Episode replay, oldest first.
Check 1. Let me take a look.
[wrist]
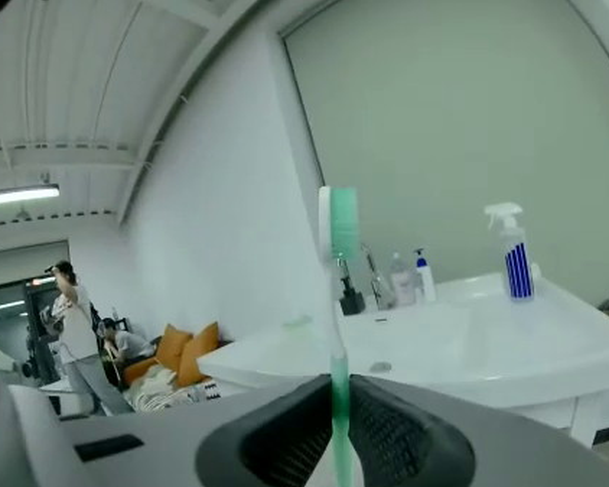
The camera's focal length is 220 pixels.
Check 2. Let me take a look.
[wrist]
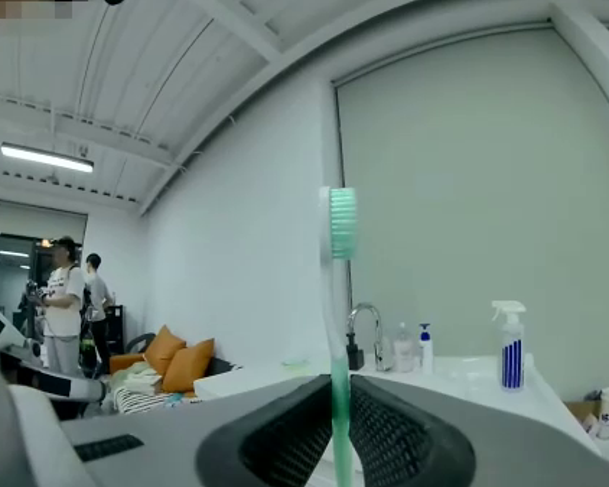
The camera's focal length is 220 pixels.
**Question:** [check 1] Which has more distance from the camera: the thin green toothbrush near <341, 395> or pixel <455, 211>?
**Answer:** pixel <455, 211>

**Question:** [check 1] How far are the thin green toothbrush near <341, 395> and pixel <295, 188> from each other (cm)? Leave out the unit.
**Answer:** 96.0

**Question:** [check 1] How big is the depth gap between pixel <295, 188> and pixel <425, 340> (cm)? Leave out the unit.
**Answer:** 46.6

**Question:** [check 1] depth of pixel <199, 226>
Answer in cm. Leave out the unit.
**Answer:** 158.0

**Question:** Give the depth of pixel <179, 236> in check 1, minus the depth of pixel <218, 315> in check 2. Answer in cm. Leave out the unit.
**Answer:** 32.0

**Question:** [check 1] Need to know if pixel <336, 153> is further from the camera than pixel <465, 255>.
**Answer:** Yes

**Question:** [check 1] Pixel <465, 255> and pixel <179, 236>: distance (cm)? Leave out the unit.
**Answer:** 205.7

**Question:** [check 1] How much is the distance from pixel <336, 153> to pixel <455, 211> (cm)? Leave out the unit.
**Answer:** 62.2

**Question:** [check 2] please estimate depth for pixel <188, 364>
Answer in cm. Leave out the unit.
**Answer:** 138.5

